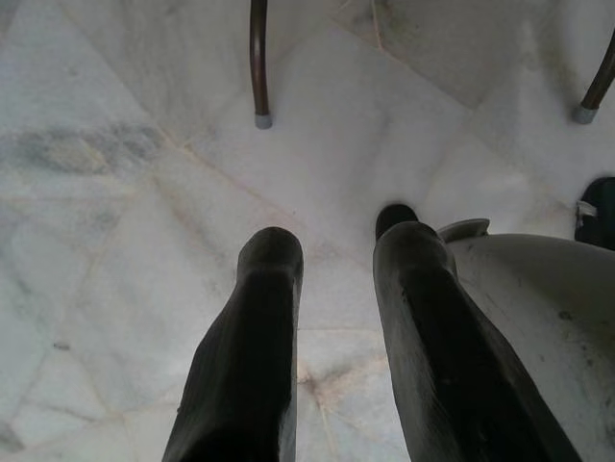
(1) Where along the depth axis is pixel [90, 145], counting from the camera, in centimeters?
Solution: approx. 63.3 cm
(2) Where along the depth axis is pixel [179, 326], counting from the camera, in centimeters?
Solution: approx. 65.6 cm
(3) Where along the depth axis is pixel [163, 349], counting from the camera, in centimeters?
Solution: approx. 66.5 cm
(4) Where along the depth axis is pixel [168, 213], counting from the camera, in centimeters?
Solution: approx. 63.1 cm
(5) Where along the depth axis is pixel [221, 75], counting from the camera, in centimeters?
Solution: approx. 59.7 cm
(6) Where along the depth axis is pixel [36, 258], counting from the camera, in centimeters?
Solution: approx. 67.1 cm
